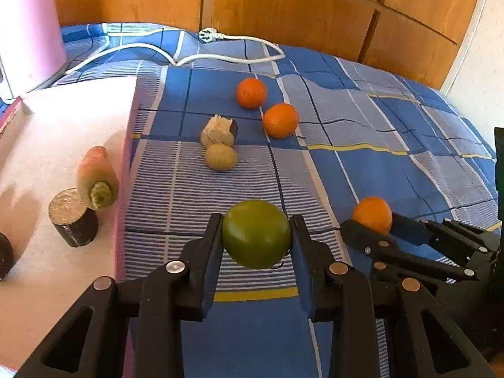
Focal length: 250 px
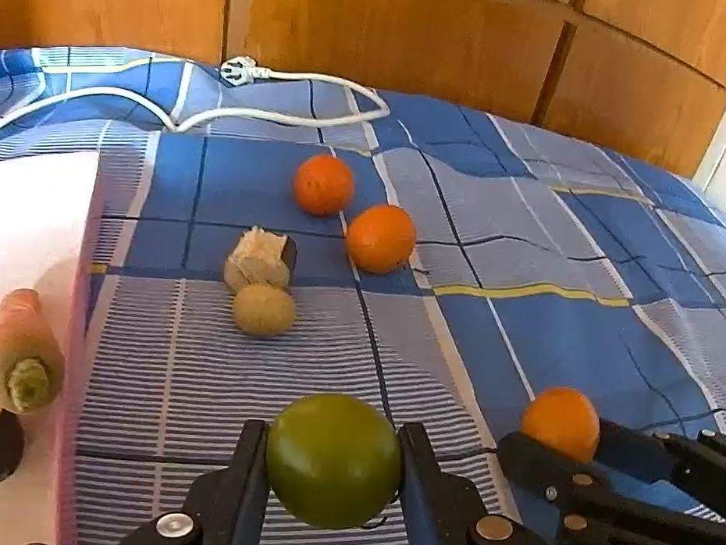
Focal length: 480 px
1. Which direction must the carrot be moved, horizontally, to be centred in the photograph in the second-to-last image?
Right
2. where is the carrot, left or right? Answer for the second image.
Left
